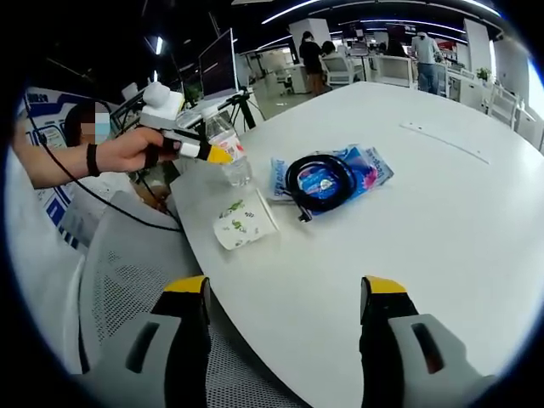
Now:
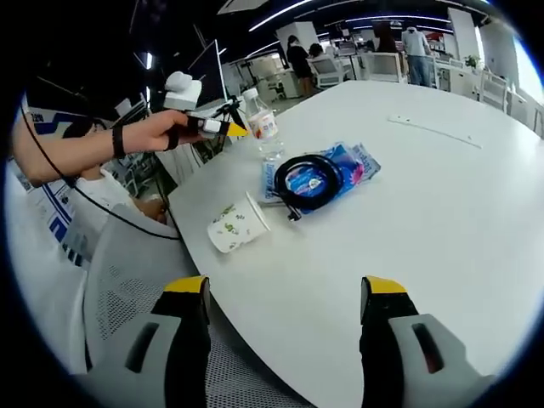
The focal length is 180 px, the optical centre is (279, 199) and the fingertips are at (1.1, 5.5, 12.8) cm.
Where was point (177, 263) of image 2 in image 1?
[177, 253]
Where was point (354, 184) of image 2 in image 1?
[367, 189]
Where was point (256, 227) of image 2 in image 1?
[265, 226]
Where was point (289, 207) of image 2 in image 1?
[300, 208]
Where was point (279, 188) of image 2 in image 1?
[291, 187]
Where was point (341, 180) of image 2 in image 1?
[353, 184]
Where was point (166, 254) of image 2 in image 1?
[166, 244]
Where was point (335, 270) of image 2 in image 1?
[343, 274]
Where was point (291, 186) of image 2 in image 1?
[303, 186]
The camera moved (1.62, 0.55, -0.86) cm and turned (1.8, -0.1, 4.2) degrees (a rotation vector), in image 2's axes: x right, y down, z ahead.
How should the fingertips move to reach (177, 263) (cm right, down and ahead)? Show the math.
Same point in image 1: (177, 253)
Lens distortion: too large to triangulate
Depth by eye ≈ 27.6 cm
Right of the camera ≈ -18.8 cm
Down from the camera ≈ 11.8 cm
Offset = (right, down, depth) - fingertips = (-18.8, 11.8, 27.6) - (1.1, 5.5, 12.8) = (-19.9, 6.3, 14.8) cm
Between the fingers? no
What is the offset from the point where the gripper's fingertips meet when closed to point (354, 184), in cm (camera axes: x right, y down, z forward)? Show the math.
Same point in image 1: (367, 189)
Lens distortion: too large to triangulate
Depth by eye ≈ 26.5 cm
Right of the camera ≈ 11.9 cm
Down from the camera ≈ -2.2 cm
Offset = (right, down, depth) - fingertips = (11.9, -2.2, 26.5) - (1.1, 5.5, 12.8) = (10.8, -7.7, 13.7) cm
Between the fingers? no
